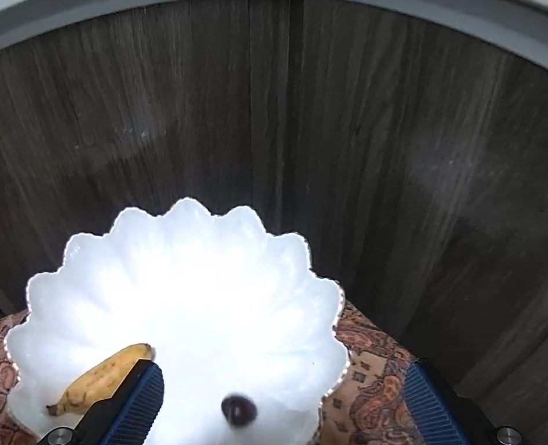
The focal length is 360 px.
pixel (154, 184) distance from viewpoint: 41.6 centimetres.
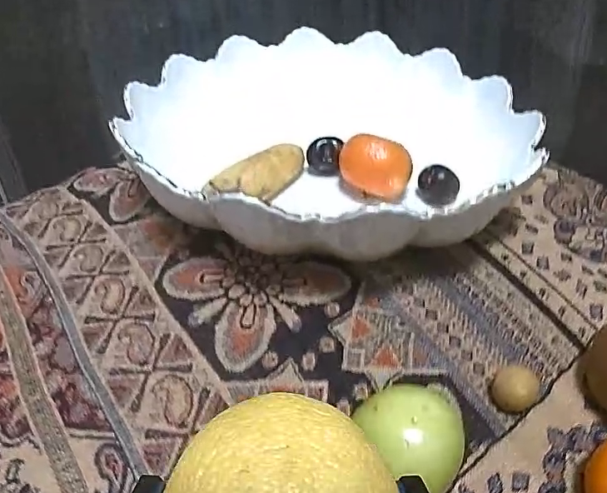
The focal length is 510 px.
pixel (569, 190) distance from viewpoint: 36.3 centimetres.
